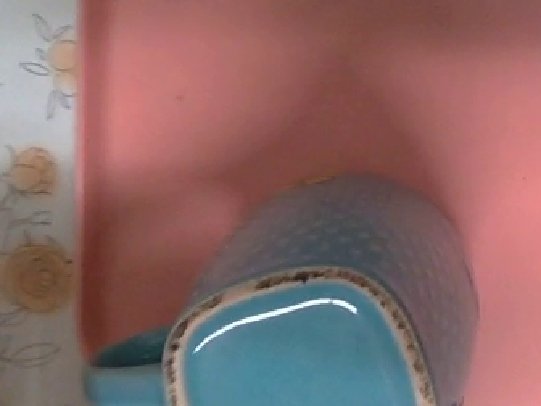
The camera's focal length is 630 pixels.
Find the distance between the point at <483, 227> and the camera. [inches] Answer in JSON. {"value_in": 8}
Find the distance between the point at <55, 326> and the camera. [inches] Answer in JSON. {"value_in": 10}
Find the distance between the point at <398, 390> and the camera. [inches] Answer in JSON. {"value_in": 4}
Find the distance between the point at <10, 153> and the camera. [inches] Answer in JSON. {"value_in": 10}
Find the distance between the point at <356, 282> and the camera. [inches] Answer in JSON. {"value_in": 4}
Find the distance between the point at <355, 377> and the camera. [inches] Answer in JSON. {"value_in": 4}
